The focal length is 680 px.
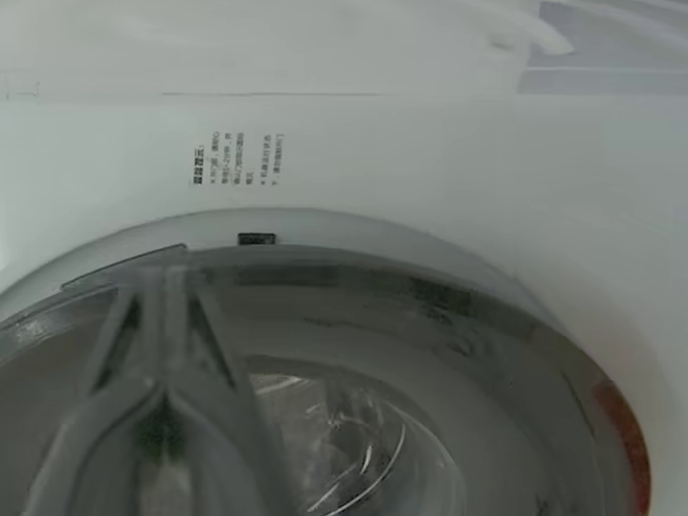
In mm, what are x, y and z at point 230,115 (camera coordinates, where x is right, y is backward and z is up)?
(-57, -341, 72)

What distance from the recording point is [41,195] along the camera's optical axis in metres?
0.338

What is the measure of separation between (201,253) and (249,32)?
0.224 metres

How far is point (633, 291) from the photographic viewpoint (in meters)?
0.452

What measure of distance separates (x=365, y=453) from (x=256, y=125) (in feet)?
1.005

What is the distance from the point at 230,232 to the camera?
35.7cm

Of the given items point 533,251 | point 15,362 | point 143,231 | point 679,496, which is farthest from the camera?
point 679,496

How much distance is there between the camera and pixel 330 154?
14.38 inches

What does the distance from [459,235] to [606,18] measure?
322 millimetres

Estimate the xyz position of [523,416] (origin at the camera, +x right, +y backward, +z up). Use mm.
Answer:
(94, -413, -87)

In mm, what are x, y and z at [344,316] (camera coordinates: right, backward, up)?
(-2, -349, -29)

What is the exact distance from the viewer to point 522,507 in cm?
47.0

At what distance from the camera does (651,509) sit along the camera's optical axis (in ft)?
1.826

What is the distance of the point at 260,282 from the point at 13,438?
177 mm

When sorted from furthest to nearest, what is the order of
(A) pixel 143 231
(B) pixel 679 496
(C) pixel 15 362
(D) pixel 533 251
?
(B) pixel 679 496 > (D) pixel 533 251 > (A) pixel 143 231 > (C) pixel 15 362

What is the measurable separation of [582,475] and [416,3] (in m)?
0.428

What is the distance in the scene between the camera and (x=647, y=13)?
66.9 centimetres

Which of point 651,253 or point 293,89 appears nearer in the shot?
point 293,89

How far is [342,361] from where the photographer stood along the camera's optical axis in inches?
14.83

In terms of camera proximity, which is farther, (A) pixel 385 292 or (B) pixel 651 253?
(B) pixel 651 253

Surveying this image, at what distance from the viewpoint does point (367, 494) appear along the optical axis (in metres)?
0.580

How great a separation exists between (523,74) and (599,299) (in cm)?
14.0

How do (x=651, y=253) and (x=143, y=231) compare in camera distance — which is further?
(x=651, y=253)
